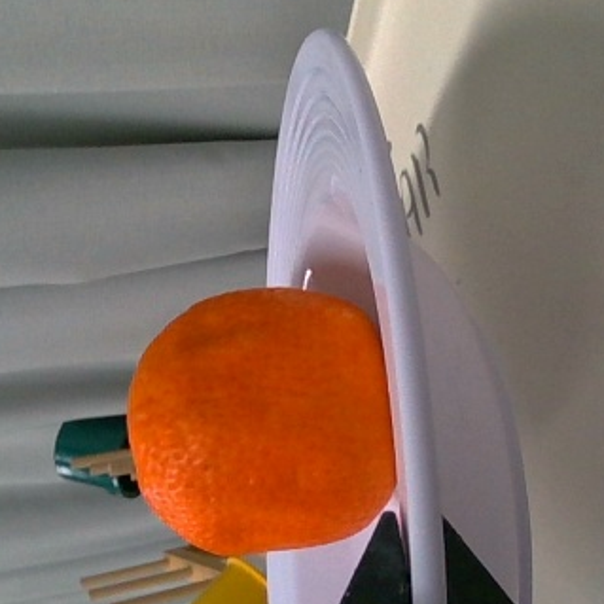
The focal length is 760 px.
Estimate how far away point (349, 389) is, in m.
0.142
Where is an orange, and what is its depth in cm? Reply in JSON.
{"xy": [258, 409], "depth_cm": 13.8}
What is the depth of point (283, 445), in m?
0.138
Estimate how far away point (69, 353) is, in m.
0.477
